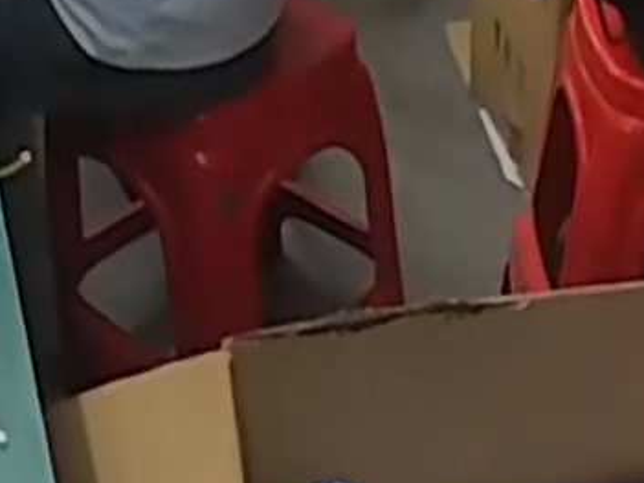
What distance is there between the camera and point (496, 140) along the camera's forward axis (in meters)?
2.340

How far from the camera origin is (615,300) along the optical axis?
1117mm

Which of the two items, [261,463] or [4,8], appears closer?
[261,463]

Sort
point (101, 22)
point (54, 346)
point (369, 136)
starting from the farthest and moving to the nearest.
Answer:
point (54, 346)
point (369, 136)
point (101, 22)

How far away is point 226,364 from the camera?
105.5 centimetres

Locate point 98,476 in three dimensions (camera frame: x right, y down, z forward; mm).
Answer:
(-167, 175, 1003)

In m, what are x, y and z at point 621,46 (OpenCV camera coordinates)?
(0.327, -0.212, 1.480)

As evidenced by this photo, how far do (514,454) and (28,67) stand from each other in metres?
0.659

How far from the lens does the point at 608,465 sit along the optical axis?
1.274 meters

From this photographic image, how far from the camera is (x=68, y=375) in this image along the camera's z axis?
178.4 cm

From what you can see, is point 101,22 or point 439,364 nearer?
point 439,364

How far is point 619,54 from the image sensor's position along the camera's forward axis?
149.8cm

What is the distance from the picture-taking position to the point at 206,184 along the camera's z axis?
55.50 inches

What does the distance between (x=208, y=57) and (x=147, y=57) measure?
2.33 inches

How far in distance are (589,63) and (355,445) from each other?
2.034 feet

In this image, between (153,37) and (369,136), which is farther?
(369,136)

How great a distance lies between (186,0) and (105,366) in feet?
2.111

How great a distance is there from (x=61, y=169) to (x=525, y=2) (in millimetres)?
750

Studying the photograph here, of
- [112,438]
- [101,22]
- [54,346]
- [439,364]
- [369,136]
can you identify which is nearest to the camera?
[112,438]

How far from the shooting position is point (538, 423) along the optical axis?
122.1 cm

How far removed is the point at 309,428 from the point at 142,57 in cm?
40.4

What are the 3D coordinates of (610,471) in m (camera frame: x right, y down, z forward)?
(0.274, 0.218, 1.279)

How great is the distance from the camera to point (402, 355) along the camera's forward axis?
3.713 feet
